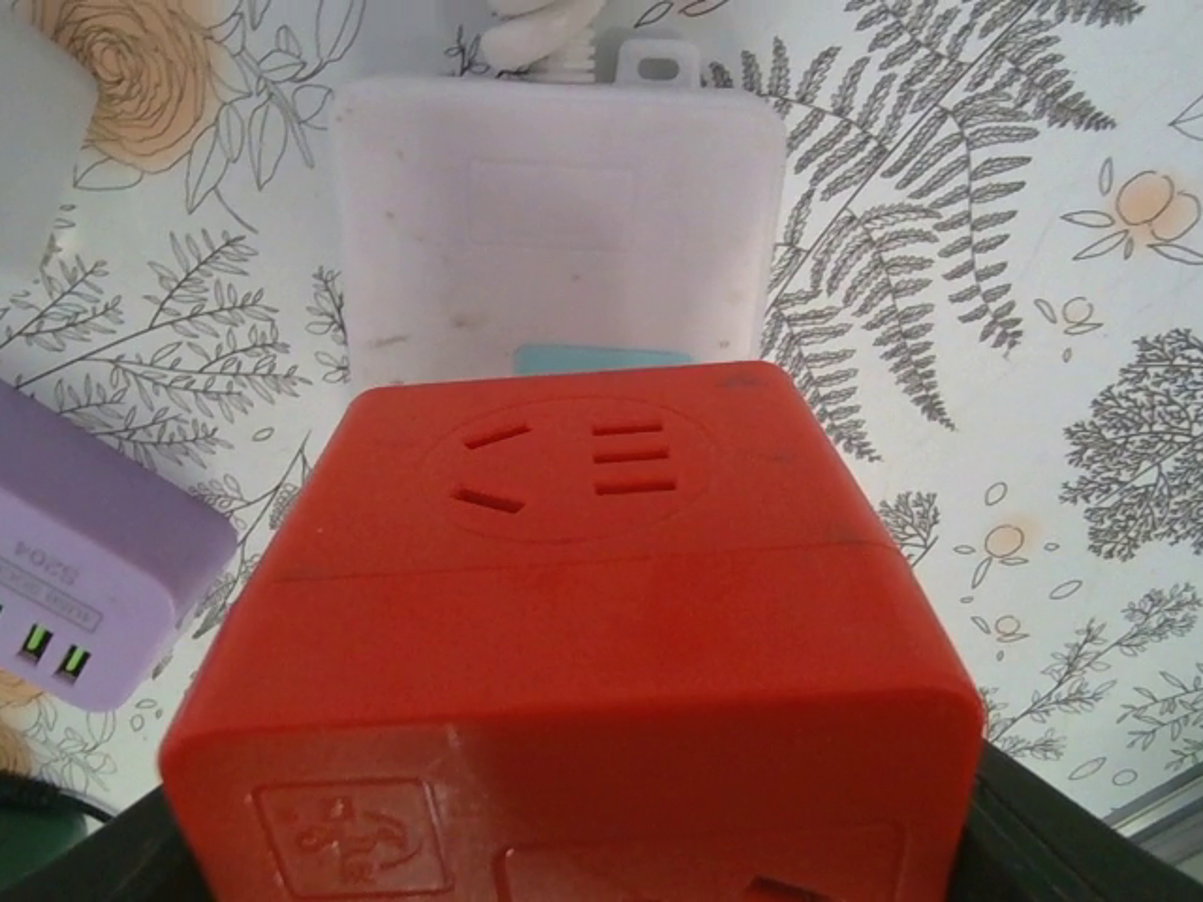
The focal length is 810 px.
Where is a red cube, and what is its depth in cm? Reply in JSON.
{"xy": [581, 681], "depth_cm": 6.0}
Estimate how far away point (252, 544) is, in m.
0.209
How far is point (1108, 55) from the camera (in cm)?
15.1
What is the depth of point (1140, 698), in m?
0.215
